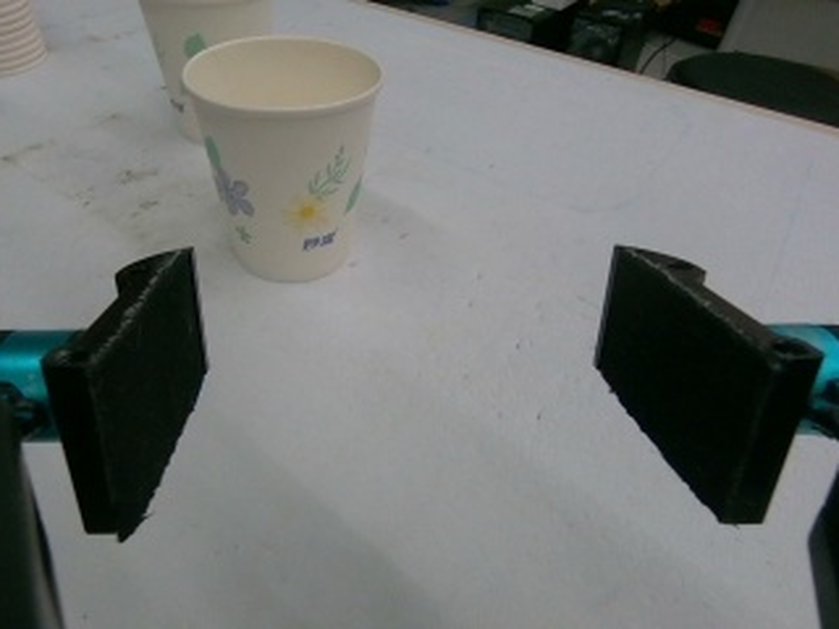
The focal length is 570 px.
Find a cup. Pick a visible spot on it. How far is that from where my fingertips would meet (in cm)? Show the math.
Where the fingertips would meet: at (401, 347), depth: about 11.2 cm
Cup: at (281, 90), depth: about 23.9 cm
Forward = object depth - fingertip depth = 23.9 - 11.2 = 12.7 cm
Right of the fingertips: about -4.0 cm
Down from the fingertips: about -10.0 cm
Straight-line distance = sqrt(forward^2 + right^2 + down^2) = sqrt(12.7^2 + (-4.0)^2 + (-10.0)^2) = 16.7 cm
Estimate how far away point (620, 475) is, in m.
0.181
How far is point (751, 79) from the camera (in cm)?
100.7
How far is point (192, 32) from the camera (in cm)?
28.0
